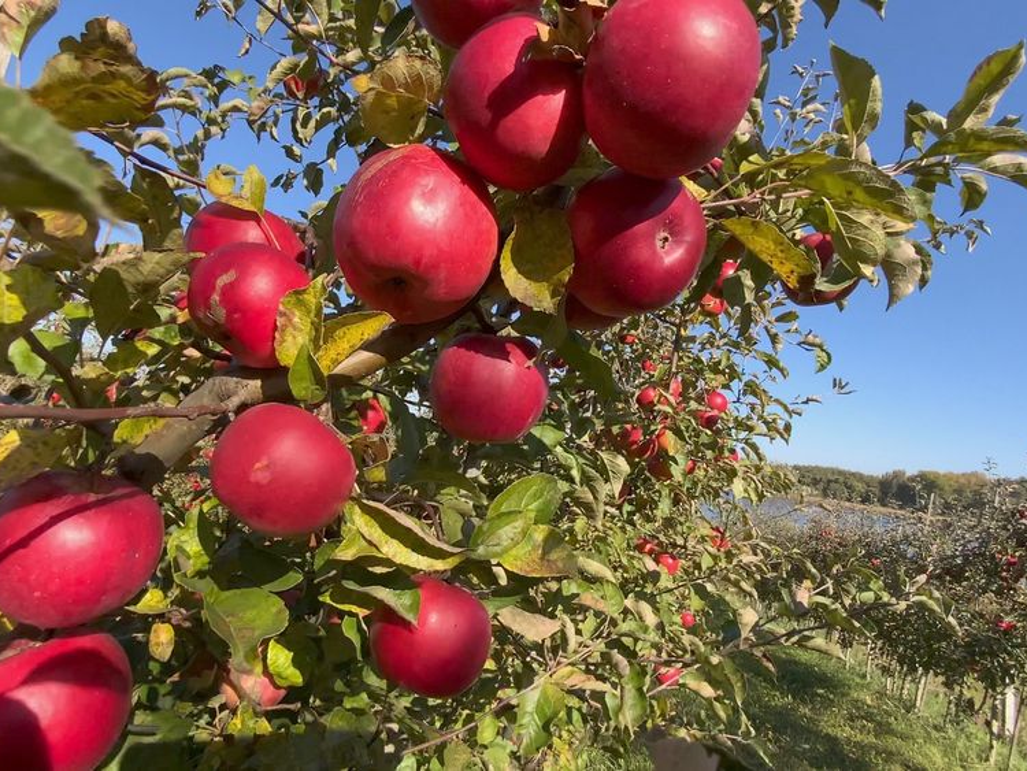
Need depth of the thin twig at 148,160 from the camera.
About 43.3 cm.

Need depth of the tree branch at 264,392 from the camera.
About 44.3 cm.

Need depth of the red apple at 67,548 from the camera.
About 36.3 cm.

